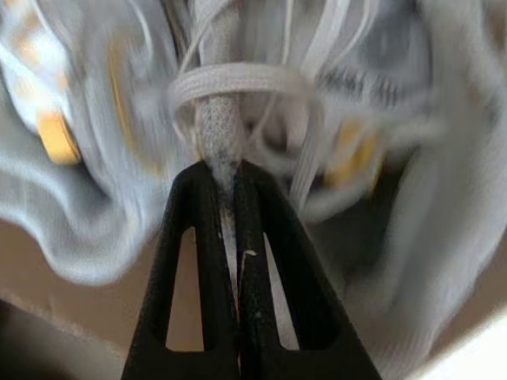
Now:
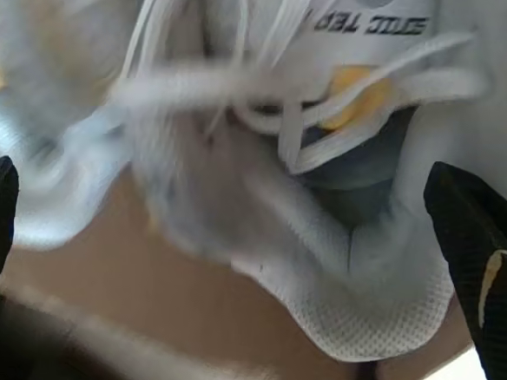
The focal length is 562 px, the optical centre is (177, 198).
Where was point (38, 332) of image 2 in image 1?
[36, 358]
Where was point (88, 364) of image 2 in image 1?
out of view
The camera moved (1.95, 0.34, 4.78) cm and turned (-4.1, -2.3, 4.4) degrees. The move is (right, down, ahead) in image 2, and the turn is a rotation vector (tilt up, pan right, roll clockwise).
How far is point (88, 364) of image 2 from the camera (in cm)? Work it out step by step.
Same point in image 1: out of view, so can't triangulate
Depth ≈ 49.1 cm
